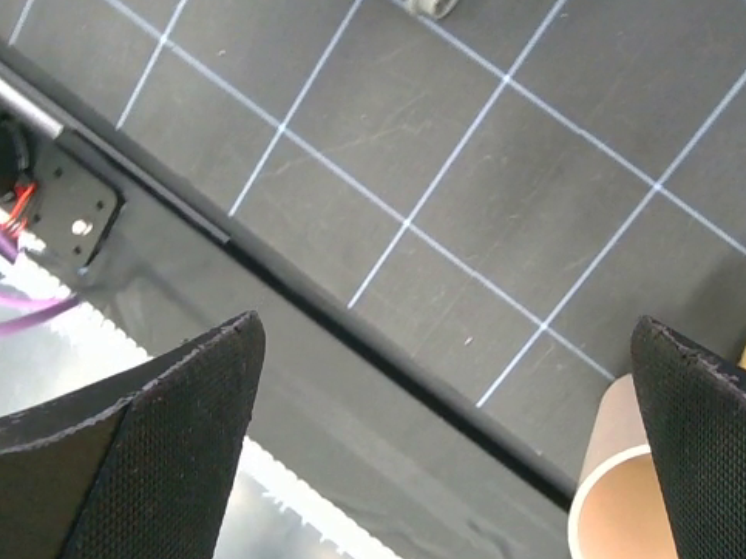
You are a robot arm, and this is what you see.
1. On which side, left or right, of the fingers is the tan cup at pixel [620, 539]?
right
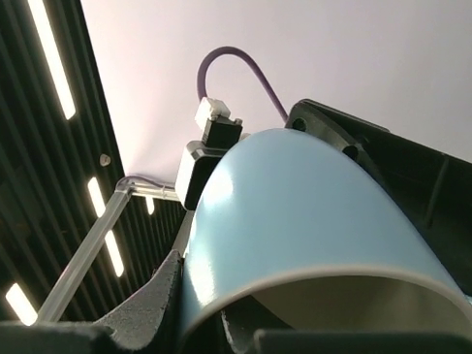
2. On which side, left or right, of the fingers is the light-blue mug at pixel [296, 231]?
right
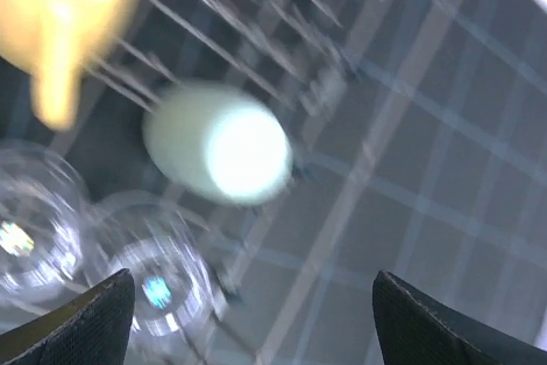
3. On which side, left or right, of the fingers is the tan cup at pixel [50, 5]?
left
